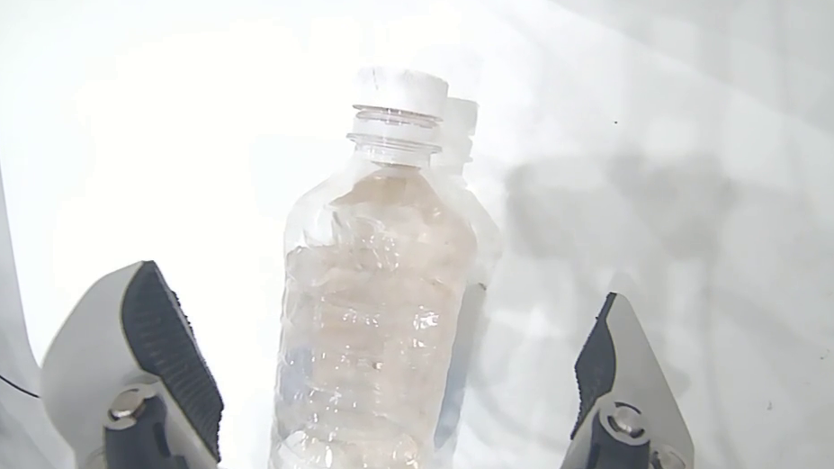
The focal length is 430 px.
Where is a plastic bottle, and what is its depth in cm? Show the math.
Pixel: (380, 257)
Opposite edges: (285, 291), (454, 327)
Size in the image = √((454 − 285)² + (327 − 291)²) = 173 px
Real size ≈ 6.0 cm
Depth = focal length × real size / size in the image = 430 × 6.0 / 173 = 14.9 cm
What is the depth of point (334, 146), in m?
0.183
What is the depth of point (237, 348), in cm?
22.9
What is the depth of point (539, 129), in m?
0.156
